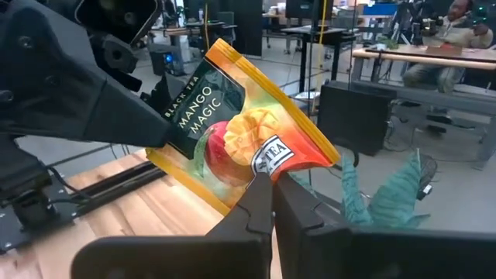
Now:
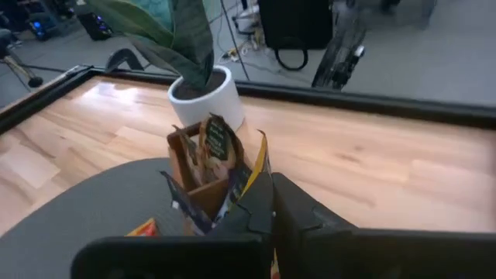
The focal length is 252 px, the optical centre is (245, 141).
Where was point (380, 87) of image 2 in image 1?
[431, 220]
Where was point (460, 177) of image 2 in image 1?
out of view
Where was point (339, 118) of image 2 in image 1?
out of view
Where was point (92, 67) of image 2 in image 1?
hidden
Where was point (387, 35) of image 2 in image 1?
[440, 163]
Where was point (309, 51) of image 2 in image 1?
[360, 155]
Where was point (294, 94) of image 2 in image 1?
out of view
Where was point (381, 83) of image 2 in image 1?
[432, 216]
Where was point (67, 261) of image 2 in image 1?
out of view
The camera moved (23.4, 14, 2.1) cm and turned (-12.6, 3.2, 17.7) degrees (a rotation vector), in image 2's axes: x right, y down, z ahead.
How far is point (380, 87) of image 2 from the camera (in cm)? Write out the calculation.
Same point in image 1: (431, 220)
Lens distortion: small
Corrected for the turn = (431, 220) rotated by (12.6, -3.2, -17.7) degrees = (413, 107)
Parallax in x = 413 - 380 = 33 px
Pixels from centre = 413 - 245 = 168 px
Depth = (focal length × move right - pixels from centre × move ahead) / parallax = (252 × 23.4 - 168 × 2.1) / 33 = (5896.8 - 352.8) / 33 = 5544 / 33 = 168.0 cm
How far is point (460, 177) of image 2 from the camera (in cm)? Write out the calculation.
Same point in image 1: out of view, so can't triangulate
Depth ≈ 23.5 cm
